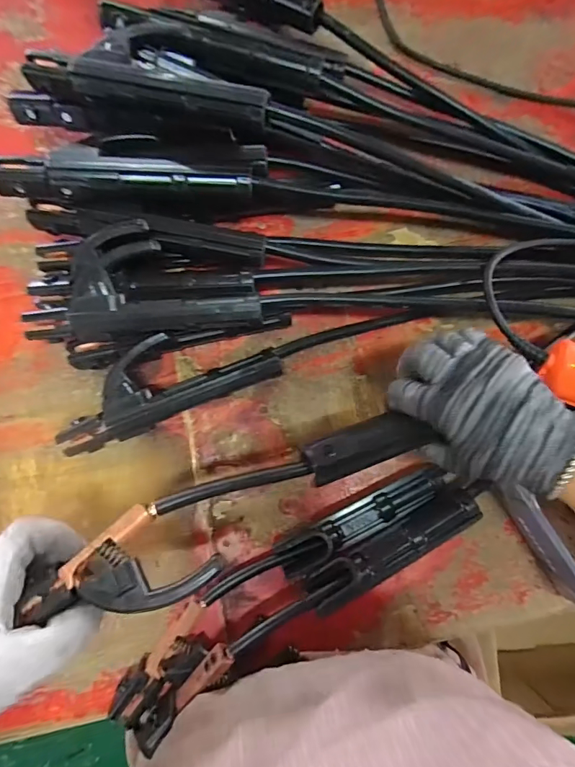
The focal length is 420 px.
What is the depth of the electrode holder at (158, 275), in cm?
35.1
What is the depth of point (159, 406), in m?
0.350
